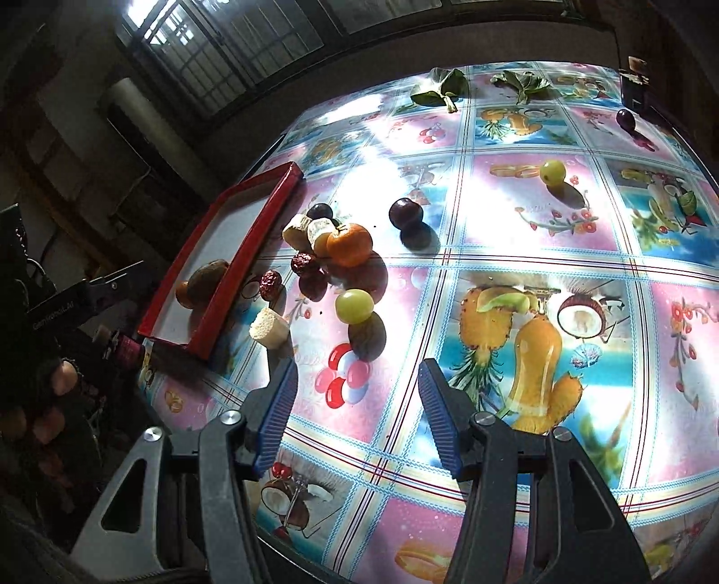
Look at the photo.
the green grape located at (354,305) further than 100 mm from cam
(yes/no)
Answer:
Yes.
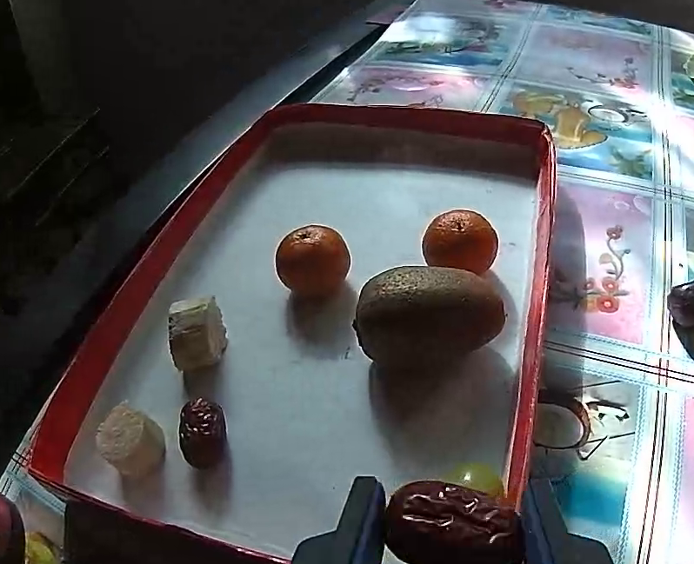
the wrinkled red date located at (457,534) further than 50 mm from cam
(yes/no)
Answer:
Yes.
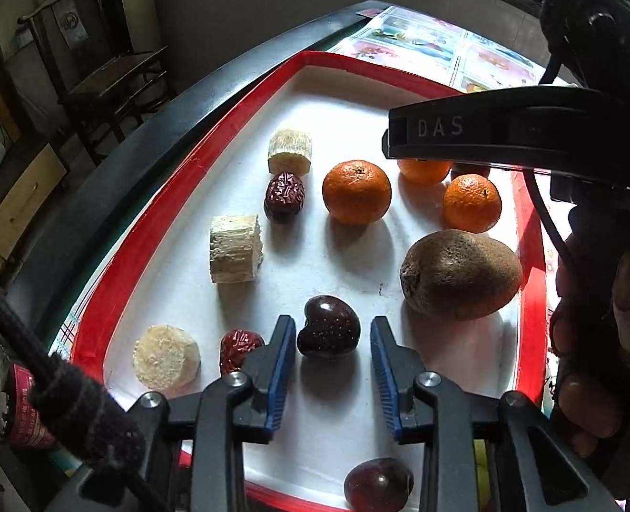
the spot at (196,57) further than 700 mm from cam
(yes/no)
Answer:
Yes.
